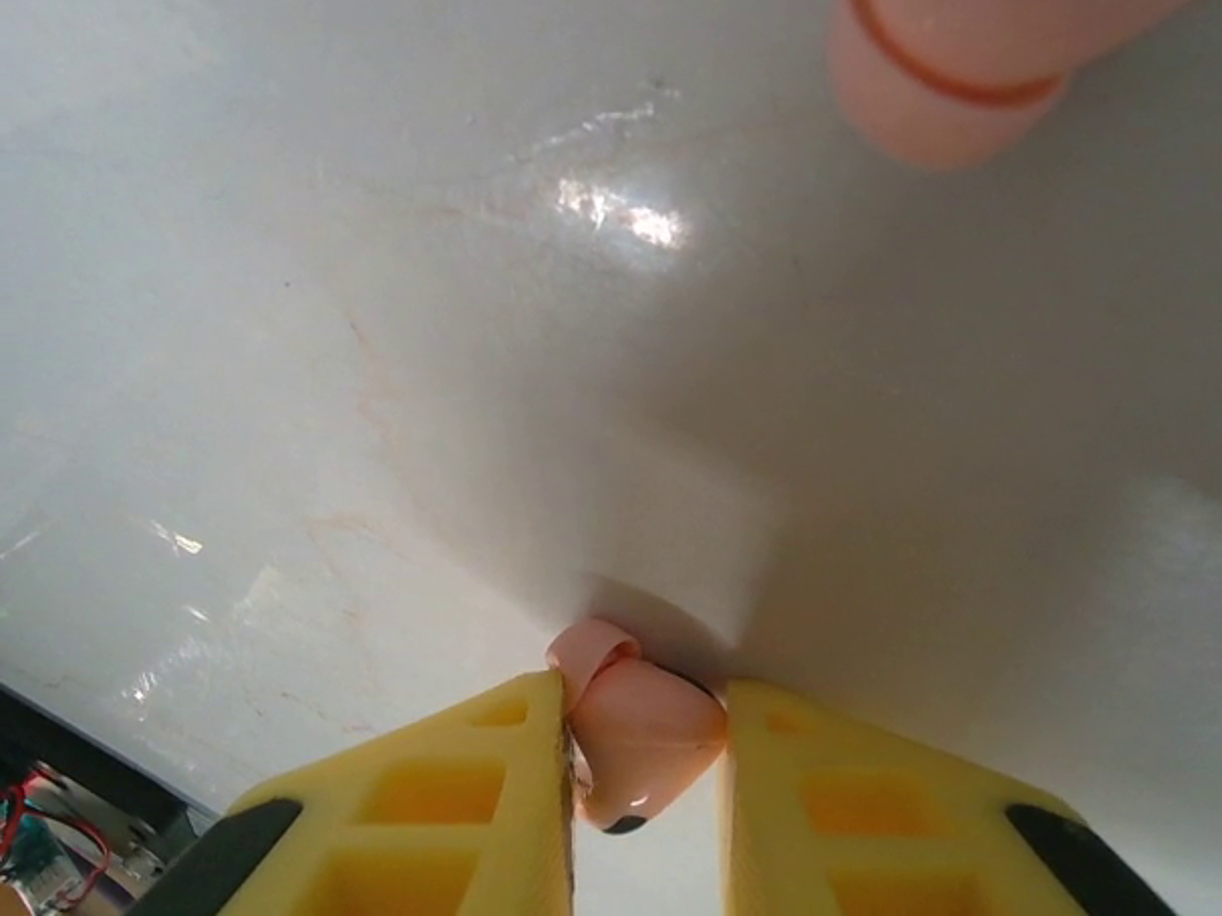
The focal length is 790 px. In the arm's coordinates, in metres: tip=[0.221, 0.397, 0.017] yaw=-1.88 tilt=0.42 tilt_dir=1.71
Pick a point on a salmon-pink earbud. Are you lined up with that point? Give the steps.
Salmon-pink earbud: pixel (645, 725)
Where the gripper would land: (651, 715)
Error right in the image ~ 0.002 m
Error up in the image ~ 0.010 m
Image right, in the arm's axes = (cos(yaw), sin(yaw)) = (cos(-1.88), sin(-1.88)) = (-0.304, -0.953)
Image up, in the arm's axes = (-sin(yaw), cos(yaw)) = (0.953, -0.304)
Move = error right * image right + error up * image up = 0.002 * (-0.304, -0.953) + 0.010 * (0.953, -0.304) = (0.009, -0.005) m
Target = tip + move = (0.221, 0.397) + (0.009, -0.005) = (0.230, 0.392) m
Length of the move = sqrt(0.009**2 + (-0.005)**2) = 0.010 m
Lined up (within 0.02 m)? 0.010 < 0.02, so yes
